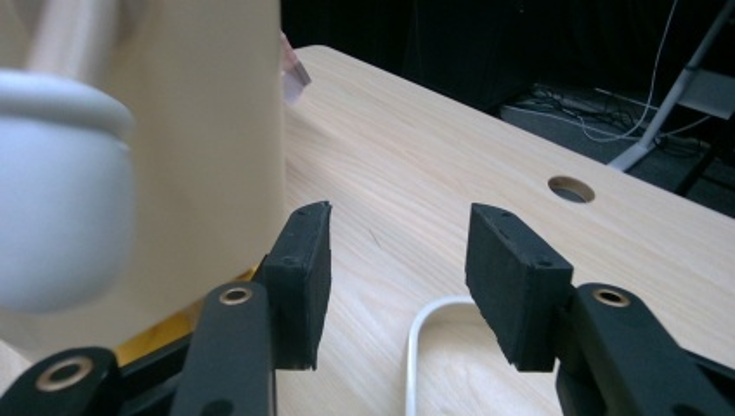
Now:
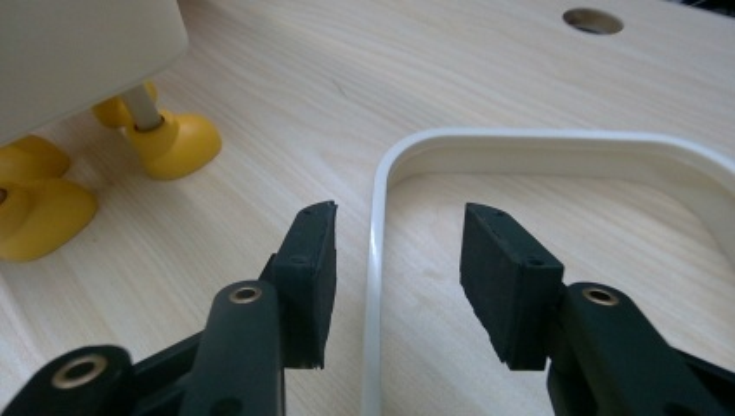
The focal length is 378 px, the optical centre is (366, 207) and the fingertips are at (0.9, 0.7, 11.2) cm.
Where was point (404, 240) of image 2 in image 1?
[426, 380]
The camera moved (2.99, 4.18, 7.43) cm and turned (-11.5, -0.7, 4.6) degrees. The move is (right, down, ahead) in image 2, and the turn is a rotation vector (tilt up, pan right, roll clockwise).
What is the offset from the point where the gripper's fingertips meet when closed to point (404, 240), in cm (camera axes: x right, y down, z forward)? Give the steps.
Match in image 1: (426, 380)
Lens distortion: small
With the camera's turn undone = (426, 380) rotated by (11.5, 0.7, -4.6) degrees = (437, 290)
Disparity in y = 290 - 240 = 50 px
Pixels from centre = 290 - 207 = 83 px
Depth = (focal length × move down - pixels from centre × move ahead) / disparity = (378 × 4.18 - 83 × 7.43) / 50 = (1580.04 - 616.69) / 50 = 963.35 / 50 = 19.3 cm
Right of the camera = (x - centre x) × depth / focal length = (404 - 366) × 19.3 / 378 = 1.9 cm
Down from the camera = (y - centre y) × depth / focal length = (240 - 207) × 19.3 / 378 = 1.7 cm
Offset = (right, down, depth) - fingertips = (1.9, 1.7, 19.3) - (0.9, 0.7, 11.2) = (1.0, 1.0, 8.1) cm
Would the fingertips close on that exact spot? no
